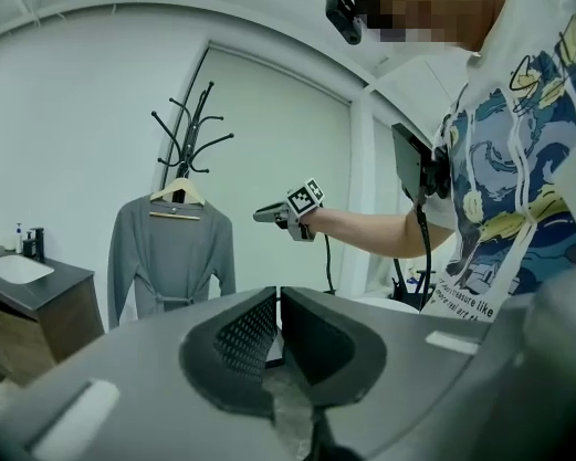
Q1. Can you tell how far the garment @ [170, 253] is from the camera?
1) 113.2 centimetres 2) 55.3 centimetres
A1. 2

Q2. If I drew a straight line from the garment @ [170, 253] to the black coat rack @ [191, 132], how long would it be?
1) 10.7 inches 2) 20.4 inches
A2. 2

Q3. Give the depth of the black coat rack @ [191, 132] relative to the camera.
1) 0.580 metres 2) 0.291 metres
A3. 1

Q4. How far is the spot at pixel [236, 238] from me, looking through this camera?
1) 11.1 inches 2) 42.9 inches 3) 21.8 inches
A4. 2

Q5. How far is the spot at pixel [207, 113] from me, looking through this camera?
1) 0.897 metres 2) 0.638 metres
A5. 1

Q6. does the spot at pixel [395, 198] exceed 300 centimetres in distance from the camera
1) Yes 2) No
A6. 2

